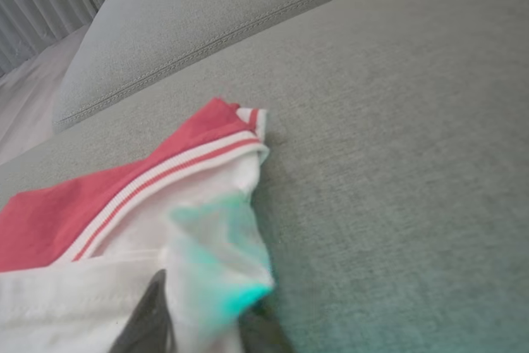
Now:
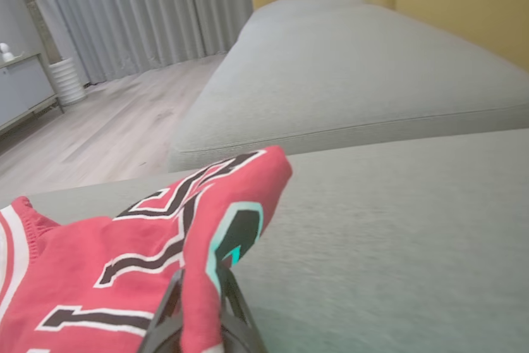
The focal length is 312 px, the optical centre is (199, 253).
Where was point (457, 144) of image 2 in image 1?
[296, 18]
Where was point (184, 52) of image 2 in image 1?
[76, 18]
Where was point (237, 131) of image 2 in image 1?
[108, 81]
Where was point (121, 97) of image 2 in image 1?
[23, 86]
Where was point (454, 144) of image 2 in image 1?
[292, 19]
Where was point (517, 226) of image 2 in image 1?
[333, 80]
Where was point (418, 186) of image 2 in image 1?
[247, 73]
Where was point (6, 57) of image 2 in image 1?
out of view
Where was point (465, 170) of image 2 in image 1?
[294, 41]
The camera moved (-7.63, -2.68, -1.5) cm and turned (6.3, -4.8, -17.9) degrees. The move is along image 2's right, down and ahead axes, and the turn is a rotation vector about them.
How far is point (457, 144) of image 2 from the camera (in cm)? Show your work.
In image 1: (296, 18)
Lens distortion: too large to triangulate
Depth ≈ 25.3 cm
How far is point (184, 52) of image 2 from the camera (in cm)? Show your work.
In image 1: (76, 18)
Lens distortion: too large to triangulate
Depth ≈ 319.3 cm
